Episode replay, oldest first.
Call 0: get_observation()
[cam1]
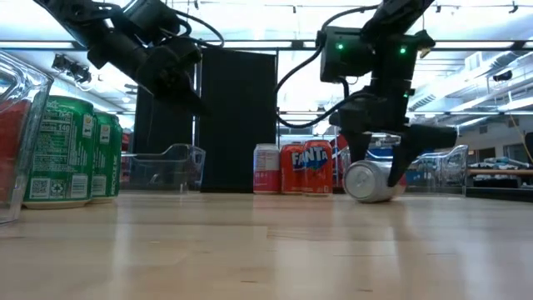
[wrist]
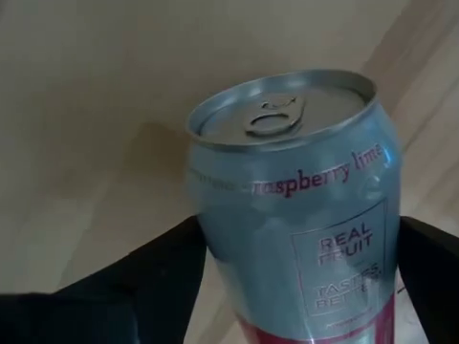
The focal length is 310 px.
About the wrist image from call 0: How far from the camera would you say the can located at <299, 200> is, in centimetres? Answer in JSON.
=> {"result_cm": 7.0}
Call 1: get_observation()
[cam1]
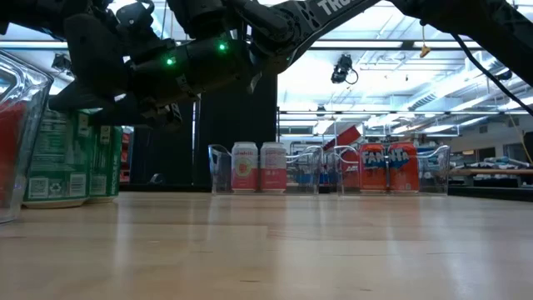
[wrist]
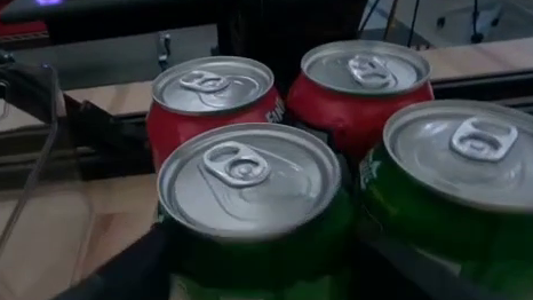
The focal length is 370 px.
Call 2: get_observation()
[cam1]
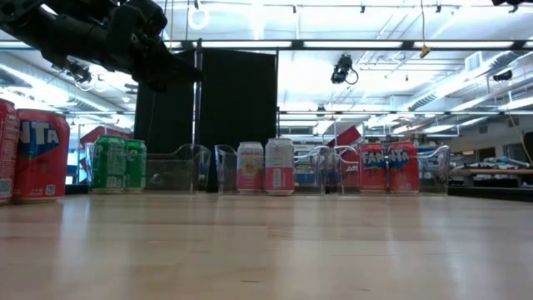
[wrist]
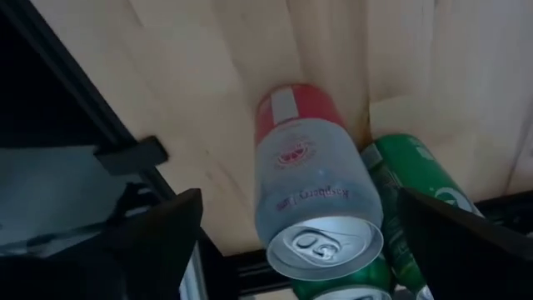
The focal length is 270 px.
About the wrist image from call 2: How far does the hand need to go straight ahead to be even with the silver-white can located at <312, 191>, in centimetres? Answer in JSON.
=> {"result_cm": 0.8}
